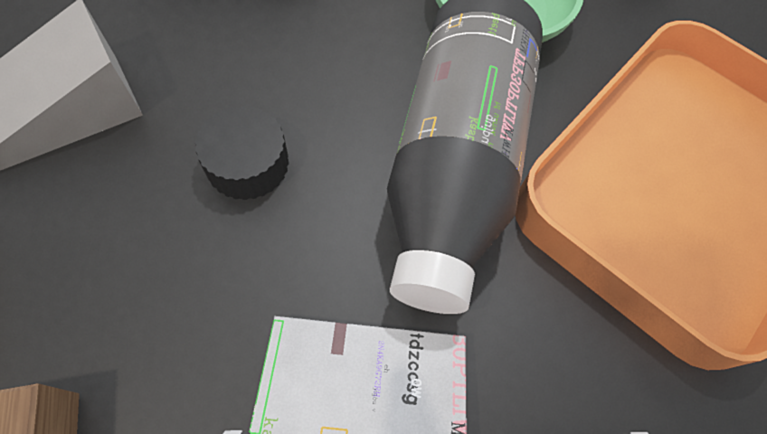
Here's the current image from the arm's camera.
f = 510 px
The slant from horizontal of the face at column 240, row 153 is 0 deg.
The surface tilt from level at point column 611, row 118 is 0 deg.
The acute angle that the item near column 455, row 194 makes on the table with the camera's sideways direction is 76 deg.
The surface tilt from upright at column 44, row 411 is 0 deg.
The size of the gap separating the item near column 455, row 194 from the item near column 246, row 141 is 4.9 centimeters.
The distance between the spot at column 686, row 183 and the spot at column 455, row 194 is 13.6 centimeters.
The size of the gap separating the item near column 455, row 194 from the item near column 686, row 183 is 0.5 centimeters.
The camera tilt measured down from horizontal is 65 deg.
